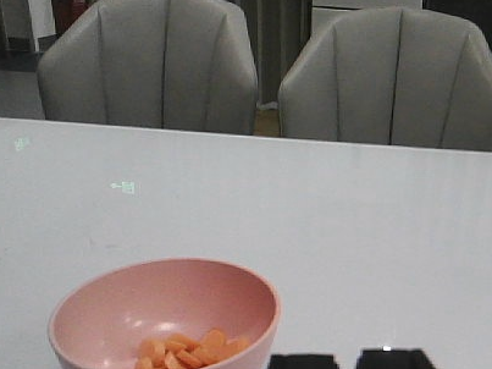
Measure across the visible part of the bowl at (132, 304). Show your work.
Physical size ≈ 12.3 cm
Edges: (50, 340), (272, 340)
Apparent size = 272 − 50 = 222 px
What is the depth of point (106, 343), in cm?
39.0
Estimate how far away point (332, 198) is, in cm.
70.6
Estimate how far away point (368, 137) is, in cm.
133.2
